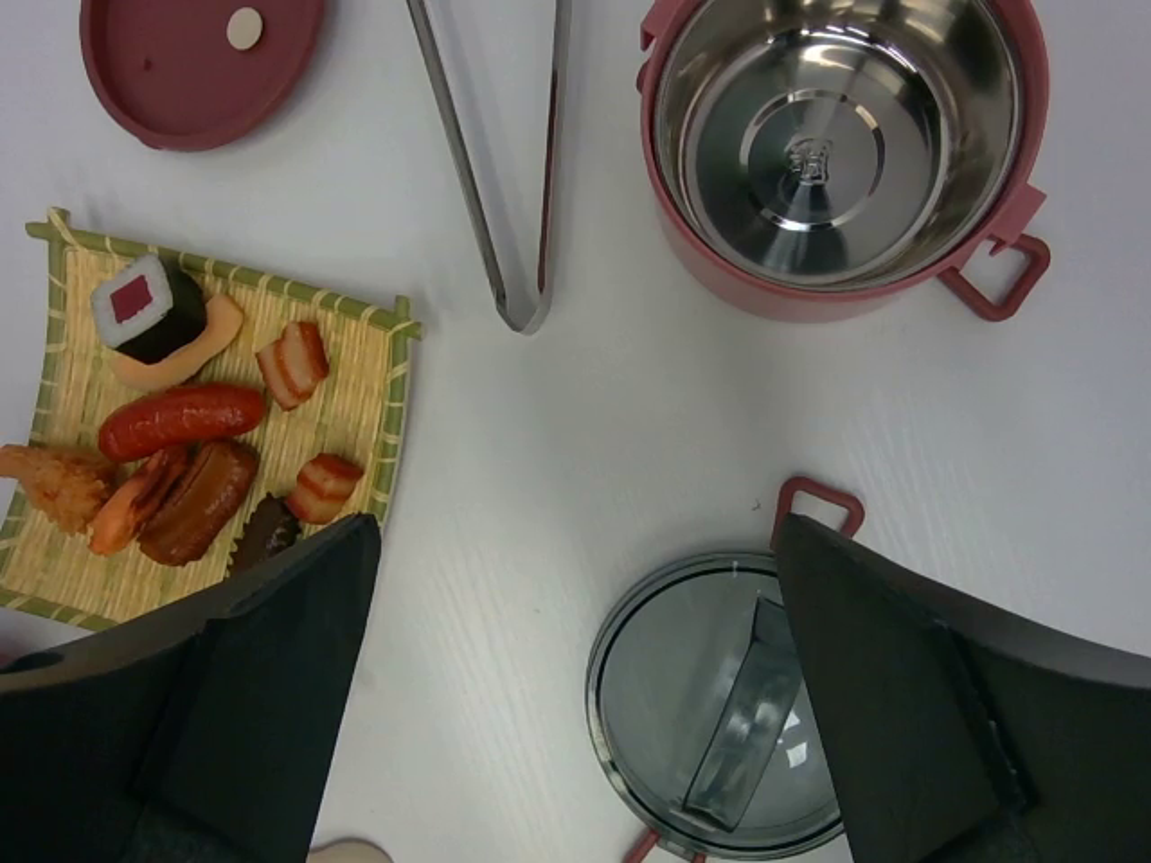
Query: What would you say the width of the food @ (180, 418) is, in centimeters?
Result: 2.7 cm.
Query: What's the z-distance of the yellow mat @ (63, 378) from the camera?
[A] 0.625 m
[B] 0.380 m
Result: [B] 0.380 m
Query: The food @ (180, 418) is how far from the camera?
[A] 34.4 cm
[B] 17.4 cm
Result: [A] 34.4 cm
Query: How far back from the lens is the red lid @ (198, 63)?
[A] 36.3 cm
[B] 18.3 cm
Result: [A] 36.3 cm
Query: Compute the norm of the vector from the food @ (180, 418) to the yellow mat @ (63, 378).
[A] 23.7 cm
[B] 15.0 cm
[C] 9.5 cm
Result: [C] 9.5 cm
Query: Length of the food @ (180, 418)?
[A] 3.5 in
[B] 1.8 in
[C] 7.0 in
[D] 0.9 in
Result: [A] 3.5 in
